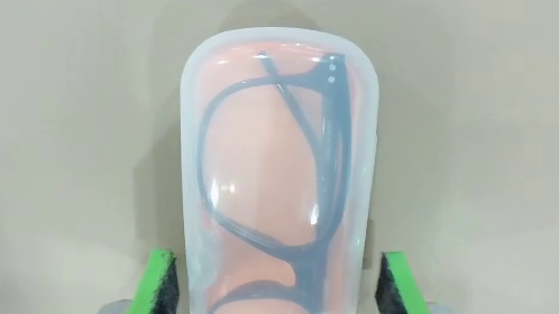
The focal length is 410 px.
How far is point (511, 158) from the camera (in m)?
0.16
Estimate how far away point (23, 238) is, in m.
0.15
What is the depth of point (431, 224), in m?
0.17
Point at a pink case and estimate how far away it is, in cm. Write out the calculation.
Position in the image: (274, 212)
Endpoints: (183, 216), (367, 216)
Size in the image = 367 - 183 = 184 px
Real size ~ 7.1 cm
Distance from the camera = focal length * real size / size in the image = 410 * 7.1 / 184 = 15.8 cm
